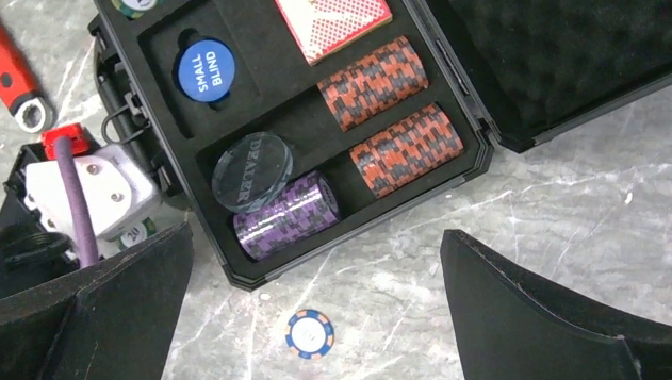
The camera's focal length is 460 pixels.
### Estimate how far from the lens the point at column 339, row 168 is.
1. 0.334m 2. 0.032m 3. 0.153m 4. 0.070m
1.

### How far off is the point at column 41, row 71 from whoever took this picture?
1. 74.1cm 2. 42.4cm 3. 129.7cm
2.

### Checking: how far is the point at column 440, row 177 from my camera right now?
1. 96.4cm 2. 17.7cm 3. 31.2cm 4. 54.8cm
3.

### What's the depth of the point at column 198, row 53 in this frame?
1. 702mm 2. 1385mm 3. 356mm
3.

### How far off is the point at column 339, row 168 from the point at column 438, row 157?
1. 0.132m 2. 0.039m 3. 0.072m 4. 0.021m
3.

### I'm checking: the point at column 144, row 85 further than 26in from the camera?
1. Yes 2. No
2.

